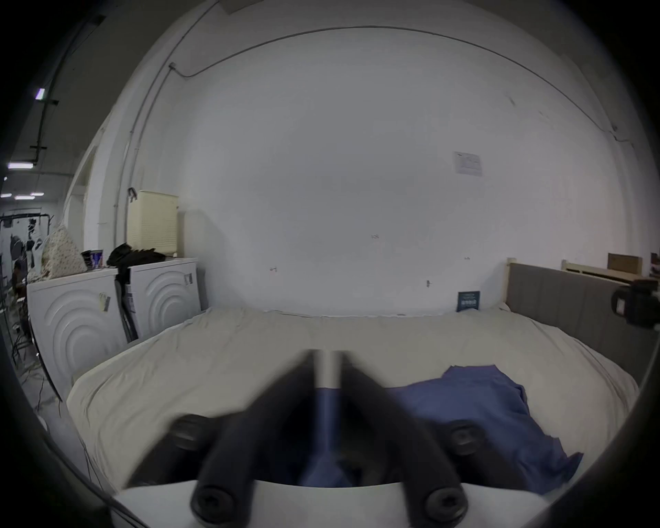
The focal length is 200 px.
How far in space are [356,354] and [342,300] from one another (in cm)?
53.8

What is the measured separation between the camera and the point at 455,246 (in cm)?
106.4

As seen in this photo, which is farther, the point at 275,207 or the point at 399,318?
the point at 275,207

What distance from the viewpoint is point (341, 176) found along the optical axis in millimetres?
1123

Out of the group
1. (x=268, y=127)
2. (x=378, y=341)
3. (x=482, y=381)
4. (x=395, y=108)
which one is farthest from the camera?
(x=268, y=127)

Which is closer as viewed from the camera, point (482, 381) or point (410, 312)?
point (482, 381)

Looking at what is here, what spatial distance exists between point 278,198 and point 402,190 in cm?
78.0

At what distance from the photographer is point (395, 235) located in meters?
1.115

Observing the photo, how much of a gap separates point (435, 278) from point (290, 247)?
3.051 feet

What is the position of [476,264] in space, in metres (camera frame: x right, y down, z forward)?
(0.949, -0.004, 1.048)

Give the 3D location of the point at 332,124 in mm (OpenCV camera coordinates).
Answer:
(14, -936, 1089)

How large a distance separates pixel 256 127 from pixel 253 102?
297 mm

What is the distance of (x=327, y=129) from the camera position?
3.601 ft

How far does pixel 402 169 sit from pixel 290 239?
32.45 inches

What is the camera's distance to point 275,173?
1180 mm

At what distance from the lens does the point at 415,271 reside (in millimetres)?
1115

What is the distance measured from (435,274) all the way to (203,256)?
5.484 feet

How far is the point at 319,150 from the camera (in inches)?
44.20

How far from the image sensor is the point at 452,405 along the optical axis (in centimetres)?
35.5

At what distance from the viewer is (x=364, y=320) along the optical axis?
3.323ft

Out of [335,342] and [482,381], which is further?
[335,342]

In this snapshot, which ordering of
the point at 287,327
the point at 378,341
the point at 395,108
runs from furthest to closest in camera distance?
1. the point at 395,108
2. the point at 287,327
3. the point at 378,341

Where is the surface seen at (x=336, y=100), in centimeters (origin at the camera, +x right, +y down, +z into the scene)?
(4.2, -115.8, 106.0)
